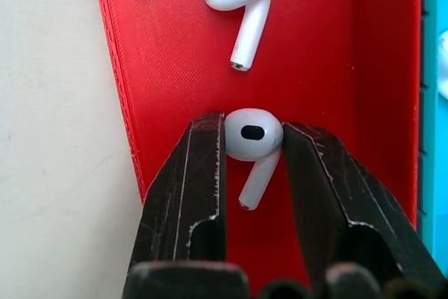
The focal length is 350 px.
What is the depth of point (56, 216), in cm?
11.2
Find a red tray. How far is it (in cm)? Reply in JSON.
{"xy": [336, 66], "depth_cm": 10.7}
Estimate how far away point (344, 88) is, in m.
0.109
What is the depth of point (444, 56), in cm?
10.2
